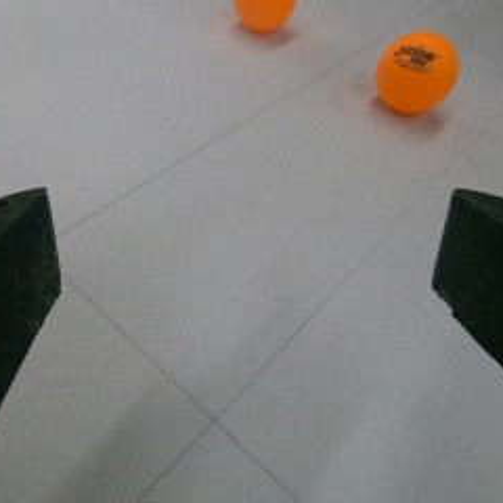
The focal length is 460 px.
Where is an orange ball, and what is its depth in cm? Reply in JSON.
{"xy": [416, 72], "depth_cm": 22.2}
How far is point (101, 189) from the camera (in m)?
0.193
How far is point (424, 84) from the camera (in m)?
0.223
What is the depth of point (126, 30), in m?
0.286
